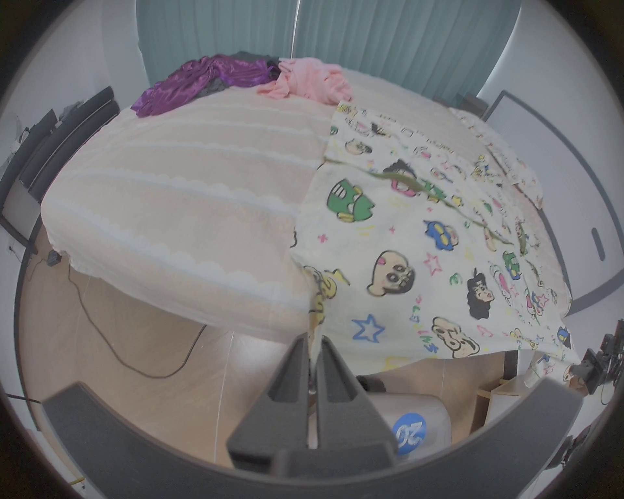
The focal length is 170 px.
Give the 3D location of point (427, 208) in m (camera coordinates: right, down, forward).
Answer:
(0.144, -0.050, 0.179)

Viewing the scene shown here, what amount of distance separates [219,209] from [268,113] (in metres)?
0.233

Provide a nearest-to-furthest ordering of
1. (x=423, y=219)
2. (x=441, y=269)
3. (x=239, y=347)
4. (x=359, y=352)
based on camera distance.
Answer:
1. (x=359, y=352)
2. (x=441, y=269)
3. (x=423, y=219)
4. (x=239, y=347)

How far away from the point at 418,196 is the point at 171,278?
0.947 ft

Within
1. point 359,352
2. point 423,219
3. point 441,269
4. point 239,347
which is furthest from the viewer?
point 239,347

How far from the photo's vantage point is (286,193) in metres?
0.161

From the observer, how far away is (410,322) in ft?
0.398

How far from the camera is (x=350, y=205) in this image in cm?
16.1

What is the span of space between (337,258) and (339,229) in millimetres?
28

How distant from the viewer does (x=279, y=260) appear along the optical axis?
5.22 inches

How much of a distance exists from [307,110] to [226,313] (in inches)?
14.34

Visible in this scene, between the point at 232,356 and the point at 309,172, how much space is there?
1.823 feet

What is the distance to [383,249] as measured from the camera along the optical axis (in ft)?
0.470

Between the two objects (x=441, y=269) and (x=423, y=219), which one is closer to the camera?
(x=441, y=269)

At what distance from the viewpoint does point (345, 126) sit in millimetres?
248

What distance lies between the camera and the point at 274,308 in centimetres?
12.9

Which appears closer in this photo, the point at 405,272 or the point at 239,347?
the point at 405,272

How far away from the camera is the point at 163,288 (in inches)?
5.17

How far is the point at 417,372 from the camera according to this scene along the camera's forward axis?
1.539ft

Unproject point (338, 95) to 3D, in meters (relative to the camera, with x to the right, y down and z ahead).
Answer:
(0.063, -0.344, 0.293)

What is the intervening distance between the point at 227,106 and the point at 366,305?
1.380 ft

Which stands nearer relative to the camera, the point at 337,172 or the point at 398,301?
the point at 398,301

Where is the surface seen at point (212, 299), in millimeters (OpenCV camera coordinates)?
(-85, 44, 130)
